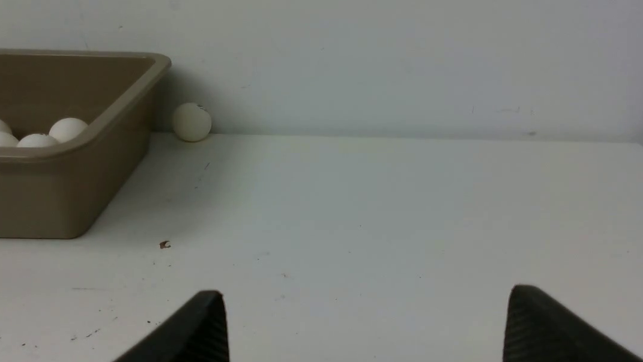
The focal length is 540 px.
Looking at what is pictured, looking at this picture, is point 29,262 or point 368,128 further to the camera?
point 368,128

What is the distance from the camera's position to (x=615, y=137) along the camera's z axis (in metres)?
0.58

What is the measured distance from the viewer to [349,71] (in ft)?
1.88

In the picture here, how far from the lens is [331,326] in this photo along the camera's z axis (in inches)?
13.64

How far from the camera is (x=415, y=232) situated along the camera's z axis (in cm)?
43.6

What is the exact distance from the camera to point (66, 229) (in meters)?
0.43

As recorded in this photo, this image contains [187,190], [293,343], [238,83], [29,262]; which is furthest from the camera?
[238,83]

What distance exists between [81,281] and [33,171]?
0.273ft

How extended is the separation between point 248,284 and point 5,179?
184 millimetres

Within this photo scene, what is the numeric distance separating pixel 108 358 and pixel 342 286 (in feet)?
0.50

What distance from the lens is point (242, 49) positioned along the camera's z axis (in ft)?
1.87

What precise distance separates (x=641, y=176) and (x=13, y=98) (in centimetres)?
62.6

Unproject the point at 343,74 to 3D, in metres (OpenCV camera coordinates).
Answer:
(0.023, -0.112, 0.573)

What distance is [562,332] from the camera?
91 millimetres

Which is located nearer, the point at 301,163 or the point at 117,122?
the point at 117,122

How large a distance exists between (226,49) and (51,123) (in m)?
0.20

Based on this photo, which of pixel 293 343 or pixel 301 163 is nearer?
pixel 293 343

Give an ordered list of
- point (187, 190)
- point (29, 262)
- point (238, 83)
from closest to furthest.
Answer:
1. point (29, 262)
2. point (187, 190)
3. point (238, 83)

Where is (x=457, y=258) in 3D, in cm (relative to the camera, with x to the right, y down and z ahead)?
(10.3, 5.8, 40.6)

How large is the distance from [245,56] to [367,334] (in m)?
0.34

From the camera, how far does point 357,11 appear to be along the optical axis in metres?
0.54

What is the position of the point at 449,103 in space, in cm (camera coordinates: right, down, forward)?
(13.8, -8.3, 58.0)

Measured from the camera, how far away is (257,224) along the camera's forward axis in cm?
45.3
